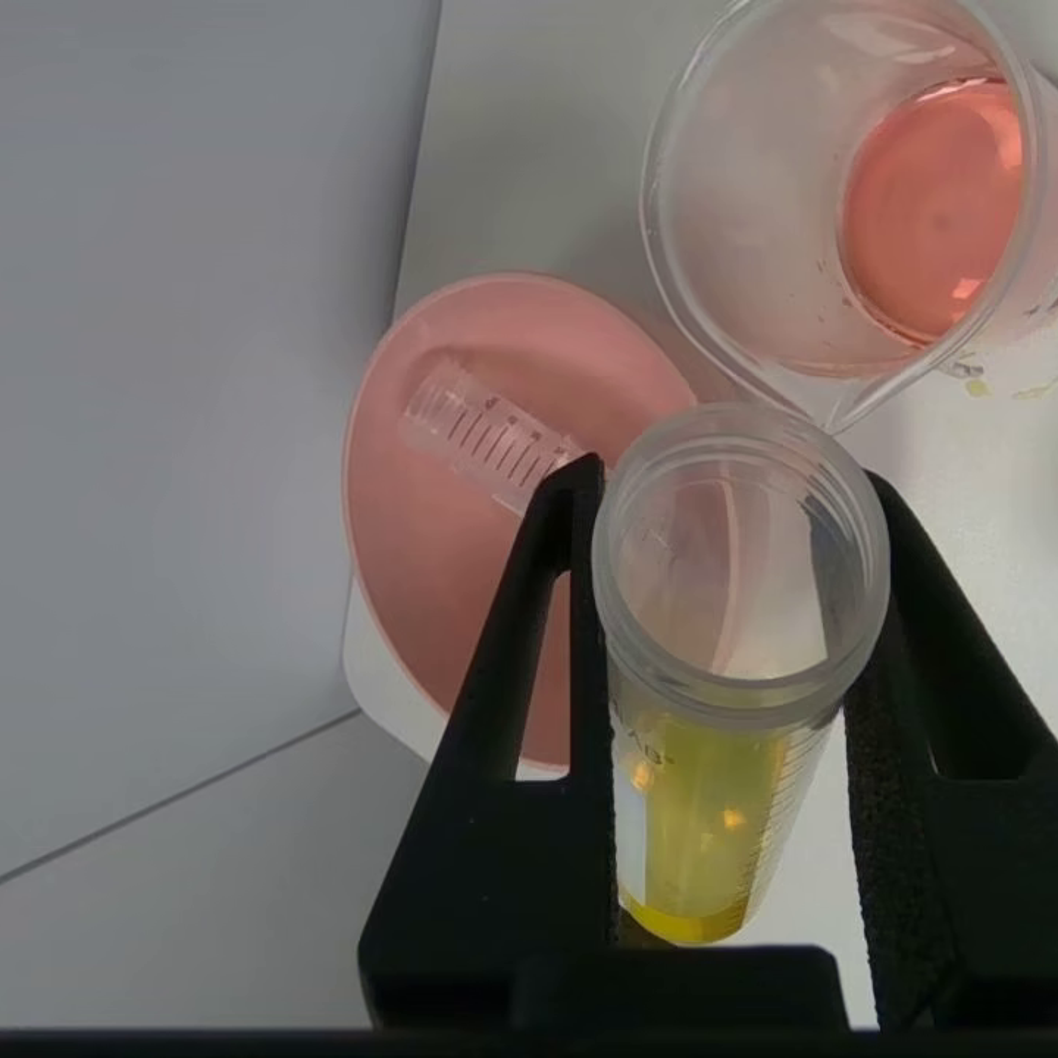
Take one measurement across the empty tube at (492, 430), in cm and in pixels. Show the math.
Physical span ≈ 2.8 cm
Endpoints: (463, 474), (512, 401)
Span in pixels = sqrt((512 - 463)^2 + (474 - 401)^2) = 88 px
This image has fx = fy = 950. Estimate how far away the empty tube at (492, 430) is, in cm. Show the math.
Depth = focal length * physical span / span in pixels = 950 * 2.8 / 88 = 30.2 cm
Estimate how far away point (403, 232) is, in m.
0.381
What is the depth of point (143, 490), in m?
0.329
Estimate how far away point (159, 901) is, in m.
0.415
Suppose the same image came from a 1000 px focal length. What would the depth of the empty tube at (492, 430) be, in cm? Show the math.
Depth = focal length * physical span / span in pixels = 1000 * 2.8 / 88 = 31.8 cm
